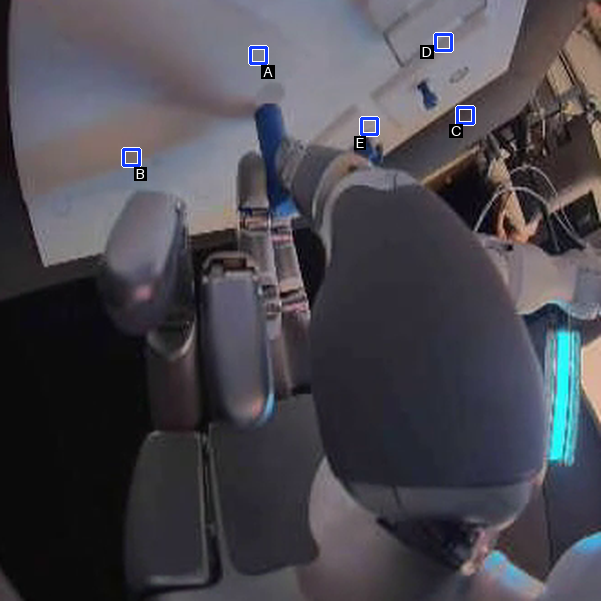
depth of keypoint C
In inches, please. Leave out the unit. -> 11.5
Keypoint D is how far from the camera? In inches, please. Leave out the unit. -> 4.6
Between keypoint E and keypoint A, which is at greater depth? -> keypoint E
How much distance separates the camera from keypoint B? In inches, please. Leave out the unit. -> 4.5
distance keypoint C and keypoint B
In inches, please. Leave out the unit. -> 17.8
